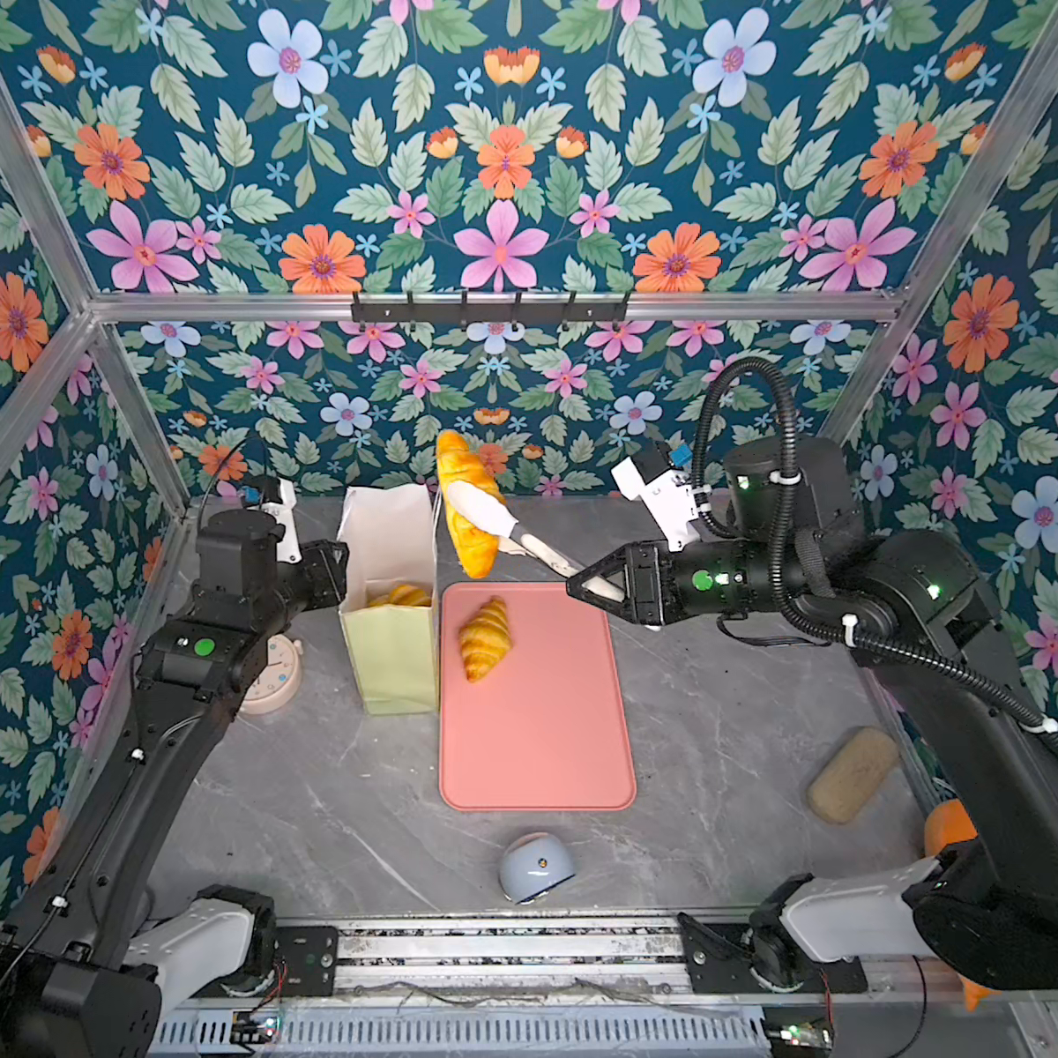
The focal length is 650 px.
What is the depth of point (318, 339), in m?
1.010
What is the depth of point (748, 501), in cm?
44.2
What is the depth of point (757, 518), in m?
0.443
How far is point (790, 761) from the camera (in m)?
0.918
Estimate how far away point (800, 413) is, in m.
1.119
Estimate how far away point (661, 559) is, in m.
0.493
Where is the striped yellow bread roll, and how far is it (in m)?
(404, 594), 0.952 m
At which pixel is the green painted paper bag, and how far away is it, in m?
(389, 606), 0.761 m
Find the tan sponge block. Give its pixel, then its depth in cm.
(840, 788), 85.6 cm
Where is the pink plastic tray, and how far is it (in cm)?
(532, 718), 96.6 cm
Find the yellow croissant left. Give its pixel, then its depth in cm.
(485, 636), 98.5 cm
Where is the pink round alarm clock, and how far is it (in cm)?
(273, 690), 95.1 cm
